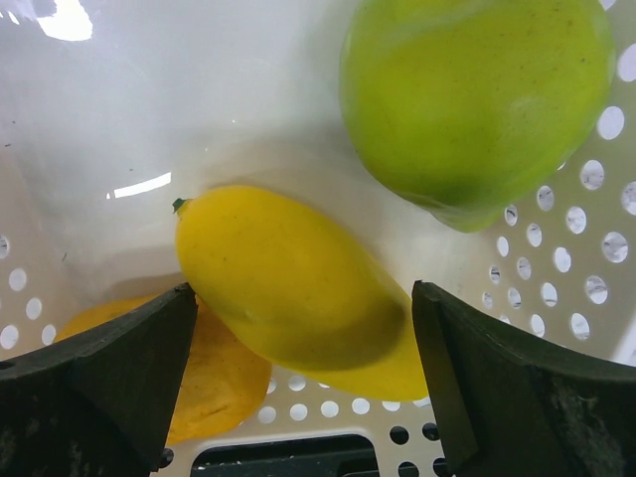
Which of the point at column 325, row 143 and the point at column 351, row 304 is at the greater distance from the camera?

The point at column 325, row 143.

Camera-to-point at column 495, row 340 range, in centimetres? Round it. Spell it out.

Nine centimetres.

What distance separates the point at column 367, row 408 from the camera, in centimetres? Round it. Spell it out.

Eighteen centimetres.

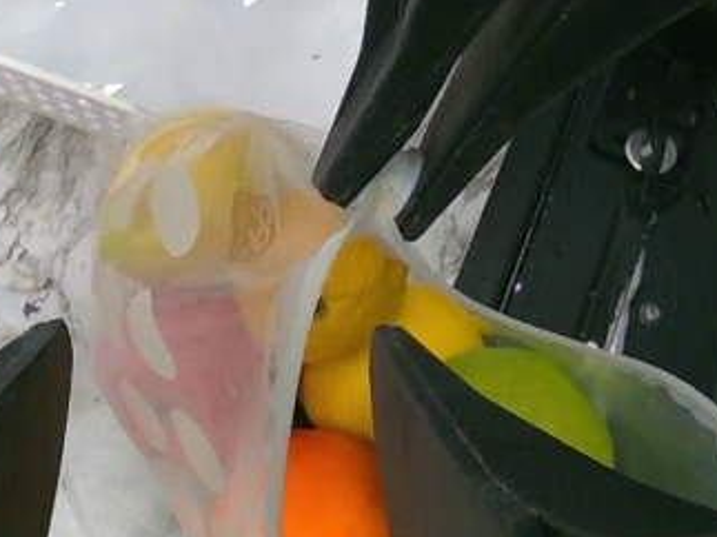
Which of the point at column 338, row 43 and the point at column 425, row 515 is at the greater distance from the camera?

The point at column 338, row 43.

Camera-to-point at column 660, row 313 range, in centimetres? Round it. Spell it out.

Fifty-one centimetres.

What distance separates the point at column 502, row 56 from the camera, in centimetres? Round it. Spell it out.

Fourteen centimetres.

